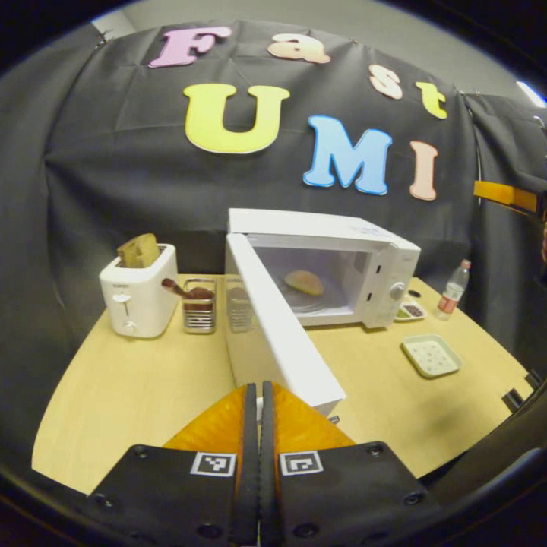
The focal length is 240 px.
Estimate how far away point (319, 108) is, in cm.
64.0
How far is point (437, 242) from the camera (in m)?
0.916
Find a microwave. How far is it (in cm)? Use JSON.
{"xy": [279, 241], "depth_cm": 46.0}
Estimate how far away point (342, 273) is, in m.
0.681
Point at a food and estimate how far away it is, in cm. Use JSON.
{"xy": [304, 282], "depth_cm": 67.3}
